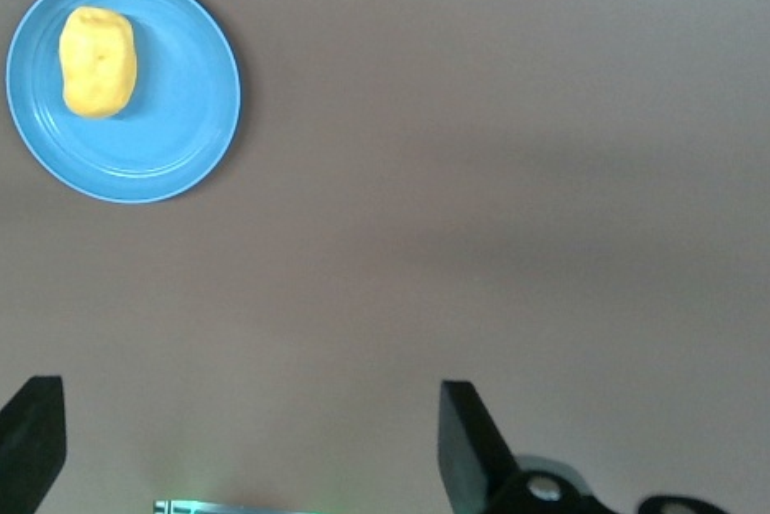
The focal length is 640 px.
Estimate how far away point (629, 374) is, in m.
0.63
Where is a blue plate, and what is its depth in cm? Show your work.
Location: (143, 155)
Endpoints: (7, 86), (239, 86)
Apparent size = 239 - 7 = 232 px
True size ≈ 19.9 cm
Depth = focal length · true size / apparent size = 640 · 19.9 / 232 = 54.9 cm
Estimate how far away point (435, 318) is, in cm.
61.3
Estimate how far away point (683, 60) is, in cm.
54.3
